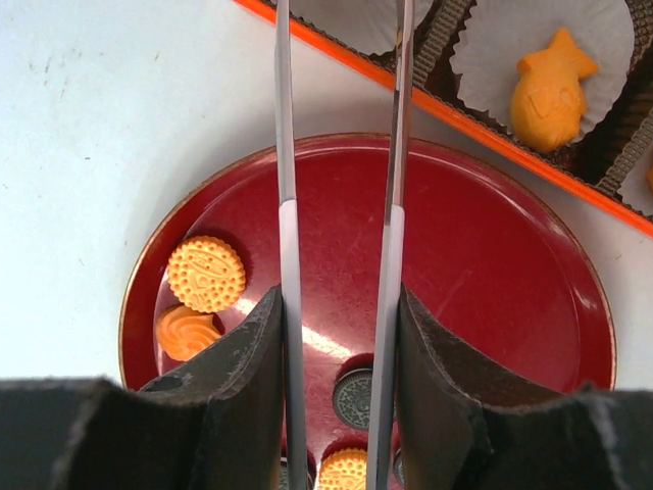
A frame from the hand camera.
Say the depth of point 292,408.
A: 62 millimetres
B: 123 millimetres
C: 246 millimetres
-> B: 123 millimetres
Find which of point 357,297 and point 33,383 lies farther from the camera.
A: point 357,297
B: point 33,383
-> A: point 357,297
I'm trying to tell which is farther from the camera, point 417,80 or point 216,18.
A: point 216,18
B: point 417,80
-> A: point 216,18
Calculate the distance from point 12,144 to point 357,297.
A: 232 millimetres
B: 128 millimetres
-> A: 232 millimetres
